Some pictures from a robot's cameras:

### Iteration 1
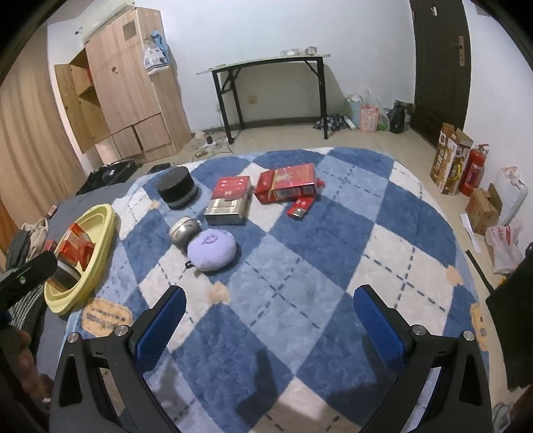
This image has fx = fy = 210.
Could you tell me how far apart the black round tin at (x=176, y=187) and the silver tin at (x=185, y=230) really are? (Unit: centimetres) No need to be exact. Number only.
10
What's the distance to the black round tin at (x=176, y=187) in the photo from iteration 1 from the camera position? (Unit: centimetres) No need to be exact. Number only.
32

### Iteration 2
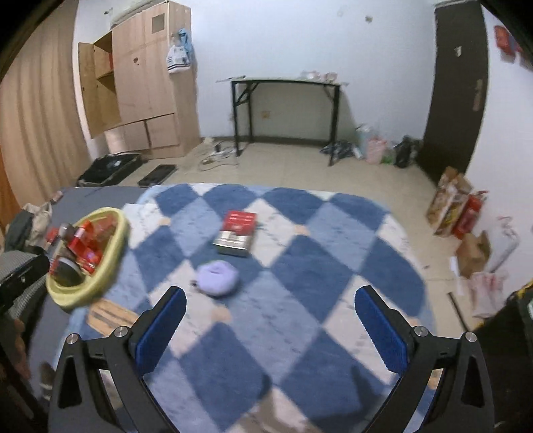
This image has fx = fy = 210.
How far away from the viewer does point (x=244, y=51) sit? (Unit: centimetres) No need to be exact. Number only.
151
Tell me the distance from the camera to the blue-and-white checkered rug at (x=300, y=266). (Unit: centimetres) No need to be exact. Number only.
33

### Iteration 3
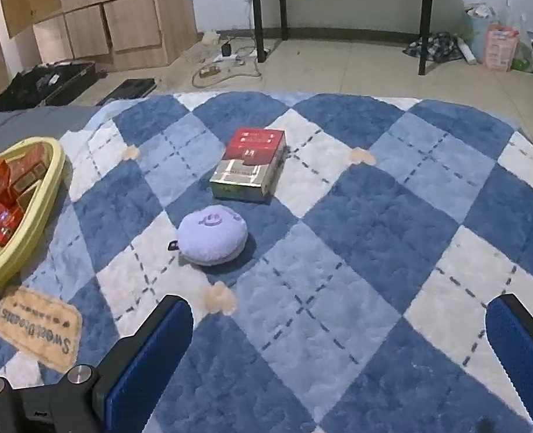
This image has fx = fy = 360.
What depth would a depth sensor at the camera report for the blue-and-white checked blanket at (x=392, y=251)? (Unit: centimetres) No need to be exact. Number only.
29
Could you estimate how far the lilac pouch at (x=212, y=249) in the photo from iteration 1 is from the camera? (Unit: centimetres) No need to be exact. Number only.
24
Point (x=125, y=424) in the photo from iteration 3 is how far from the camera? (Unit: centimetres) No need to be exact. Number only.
7
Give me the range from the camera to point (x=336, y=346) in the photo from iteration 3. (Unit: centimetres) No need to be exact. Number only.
25
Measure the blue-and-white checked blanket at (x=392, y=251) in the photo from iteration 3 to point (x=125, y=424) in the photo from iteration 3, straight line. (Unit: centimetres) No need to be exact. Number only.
26
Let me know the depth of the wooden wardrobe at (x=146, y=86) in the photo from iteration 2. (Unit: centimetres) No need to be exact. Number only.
142
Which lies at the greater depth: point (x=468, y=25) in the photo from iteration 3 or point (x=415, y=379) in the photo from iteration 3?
point (x=468, y=25) in the photo from iteration 3
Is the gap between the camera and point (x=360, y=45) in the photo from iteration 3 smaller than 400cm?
yes
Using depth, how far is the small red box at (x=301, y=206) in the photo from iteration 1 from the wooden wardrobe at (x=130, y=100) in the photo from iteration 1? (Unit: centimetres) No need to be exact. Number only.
205
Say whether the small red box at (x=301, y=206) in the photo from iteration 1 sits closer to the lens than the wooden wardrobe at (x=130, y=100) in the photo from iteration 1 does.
yes
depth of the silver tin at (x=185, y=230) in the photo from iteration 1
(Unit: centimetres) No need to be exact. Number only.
26
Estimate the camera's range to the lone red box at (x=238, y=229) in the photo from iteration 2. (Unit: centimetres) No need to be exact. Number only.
37
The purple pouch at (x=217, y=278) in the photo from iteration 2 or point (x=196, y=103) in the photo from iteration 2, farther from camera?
point (x=196, y=103) in the photo from iteration 2
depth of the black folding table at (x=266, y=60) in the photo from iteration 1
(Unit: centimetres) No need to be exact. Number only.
110
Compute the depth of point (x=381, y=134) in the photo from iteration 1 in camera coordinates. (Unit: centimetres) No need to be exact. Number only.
153
